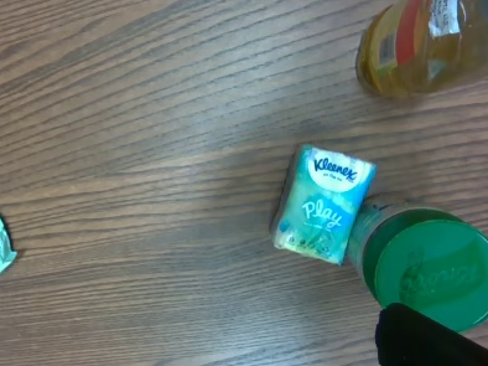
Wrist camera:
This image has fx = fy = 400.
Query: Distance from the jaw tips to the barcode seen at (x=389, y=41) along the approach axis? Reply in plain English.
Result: About 159 millimetres, forward only.
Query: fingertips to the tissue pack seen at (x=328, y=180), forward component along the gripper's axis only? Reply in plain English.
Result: About 169 millimetres, forward only.
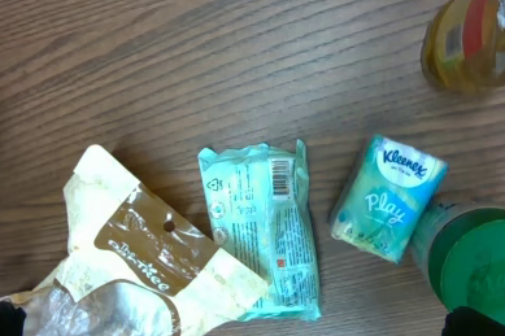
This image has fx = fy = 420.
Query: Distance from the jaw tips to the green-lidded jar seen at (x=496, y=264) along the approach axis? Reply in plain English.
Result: About 104 millimetres, forward only.
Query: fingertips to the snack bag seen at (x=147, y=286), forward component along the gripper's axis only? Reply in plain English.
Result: About 169 millimetres, forward only.
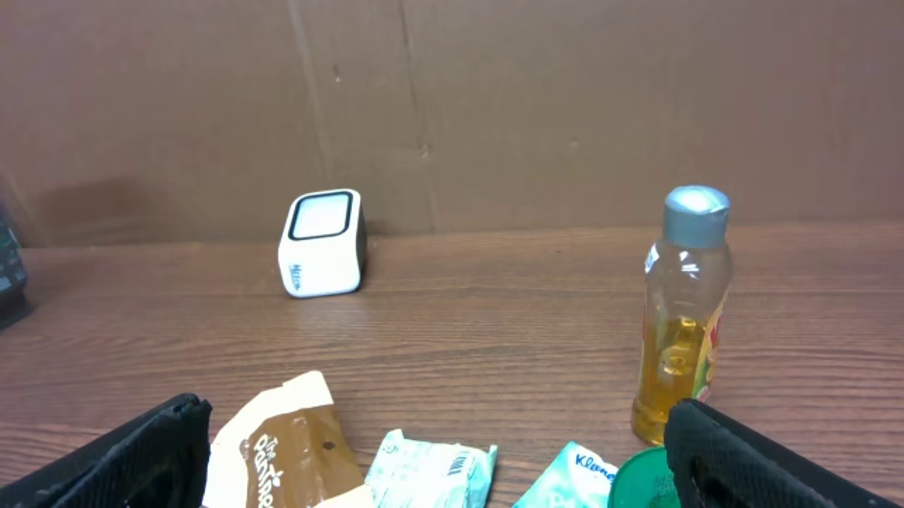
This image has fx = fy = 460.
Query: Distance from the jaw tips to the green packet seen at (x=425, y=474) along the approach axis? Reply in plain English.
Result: About 120 millimetres, forward only.
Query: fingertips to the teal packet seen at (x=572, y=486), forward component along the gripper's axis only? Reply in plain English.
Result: About 100 millimetres, forward only.
